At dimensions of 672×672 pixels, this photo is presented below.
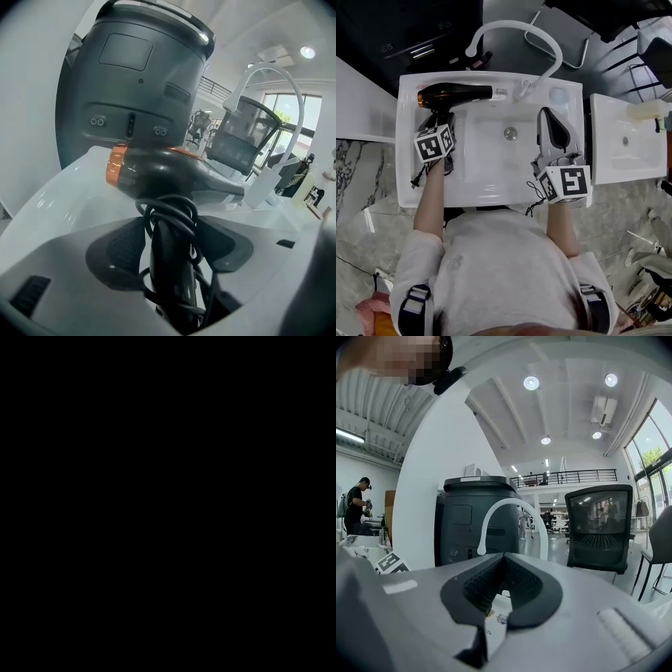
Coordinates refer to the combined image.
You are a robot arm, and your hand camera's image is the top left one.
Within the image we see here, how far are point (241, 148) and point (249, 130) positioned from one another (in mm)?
185

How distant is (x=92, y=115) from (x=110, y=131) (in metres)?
0.080

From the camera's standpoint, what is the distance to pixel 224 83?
337.9cm

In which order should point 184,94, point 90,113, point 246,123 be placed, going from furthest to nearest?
1. point 246,123
2. point 184,94
3. point 90,113

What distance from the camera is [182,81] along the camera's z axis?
0.307m

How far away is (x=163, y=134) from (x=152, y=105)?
0.399 ft

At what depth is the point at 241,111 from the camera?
0.595m

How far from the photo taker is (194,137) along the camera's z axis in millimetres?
3304

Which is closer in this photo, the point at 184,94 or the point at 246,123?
the point at 184,94

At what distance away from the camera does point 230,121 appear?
694 mm

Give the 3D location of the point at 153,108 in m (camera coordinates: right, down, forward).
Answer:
(-0.055, -0.215, 0.326)

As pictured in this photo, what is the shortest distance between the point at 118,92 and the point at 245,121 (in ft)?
2.856

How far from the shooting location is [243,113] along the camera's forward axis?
1.963ft

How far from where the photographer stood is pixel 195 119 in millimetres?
3006

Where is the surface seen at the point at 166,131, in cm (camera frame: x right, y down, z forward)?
(-0.8, -15.4, 39.6)

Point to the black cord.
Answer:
(174, 213)

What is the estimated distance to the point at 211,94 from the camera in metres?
4.509

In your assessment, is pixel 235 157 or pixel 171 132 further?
pixel 235 157
